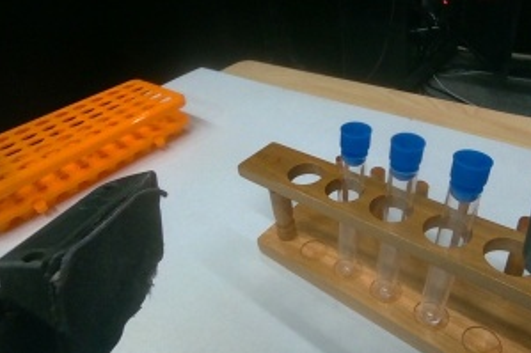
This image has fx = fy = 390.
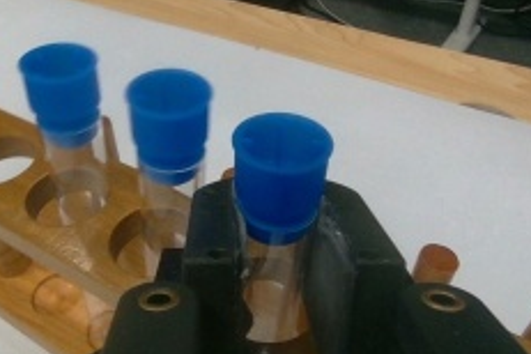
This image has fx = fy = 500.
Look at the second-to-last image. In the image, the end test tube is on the right.
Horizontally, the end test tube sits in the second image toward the left.
